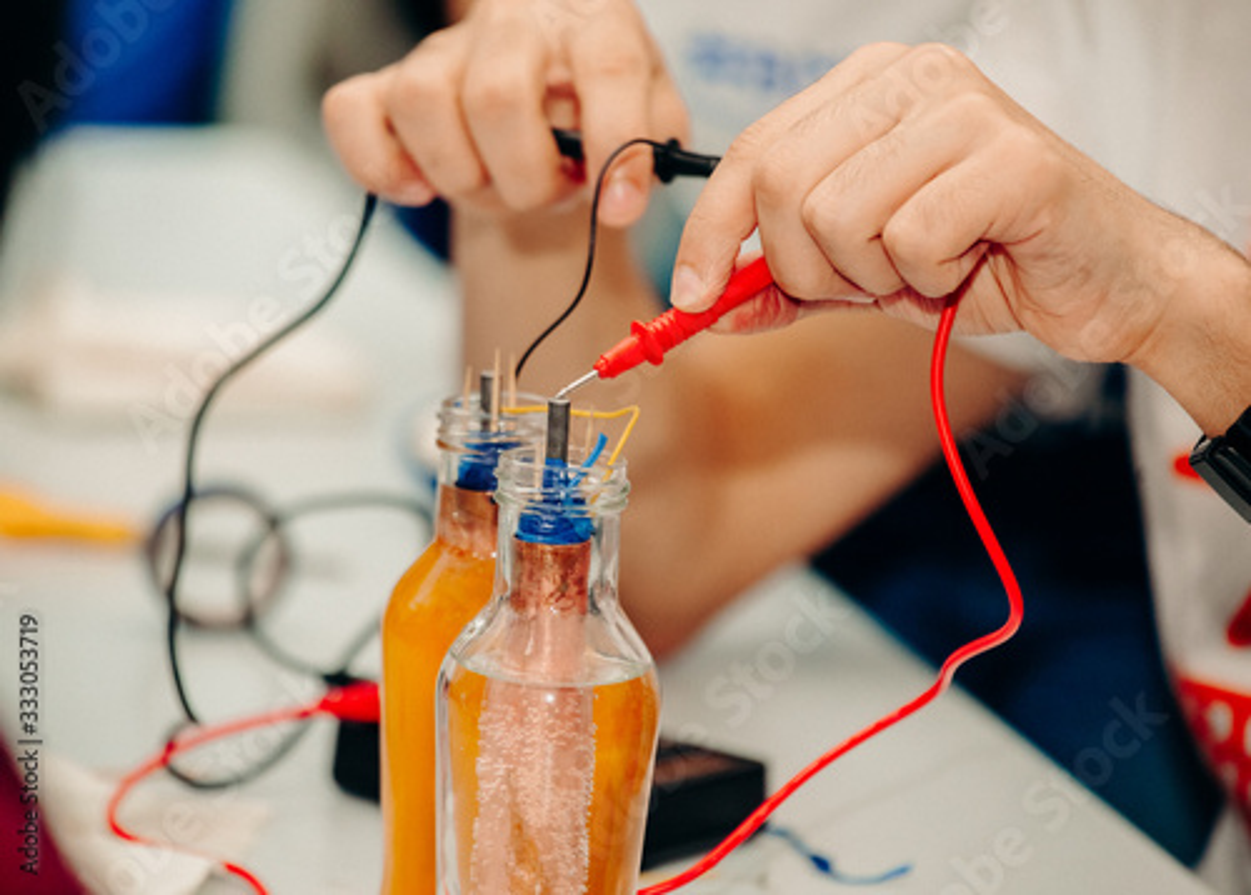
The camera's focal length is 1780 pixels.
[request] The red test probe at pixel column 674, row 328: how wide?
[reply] 0.9 cm
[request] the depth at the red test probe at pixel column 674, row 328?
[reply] 45.7 cm
